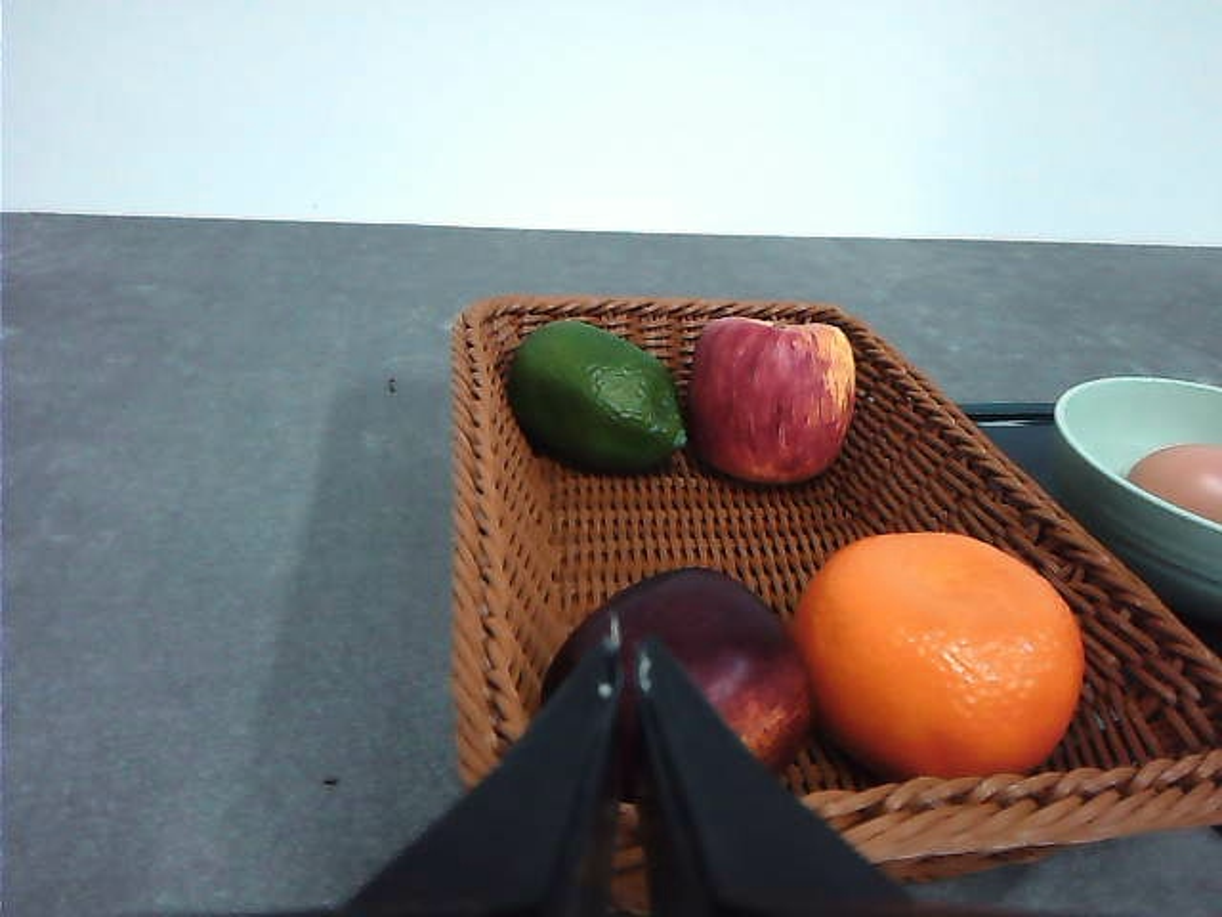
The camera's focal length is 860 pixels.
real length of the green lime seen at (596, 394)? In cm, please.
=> Approx. 8.3 cm.
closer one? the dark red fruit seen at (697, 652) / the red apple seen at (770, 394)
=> The dark red fruit.
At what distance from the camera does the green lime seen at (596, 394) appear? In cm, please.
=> Approx. 35.2 cm.
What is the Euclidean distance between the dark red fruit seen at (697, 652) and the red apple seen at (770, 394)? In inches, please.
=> Approx. 6.2 in.
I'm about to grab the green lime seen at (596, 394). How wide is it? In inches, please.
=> Approx. 2.3 in.
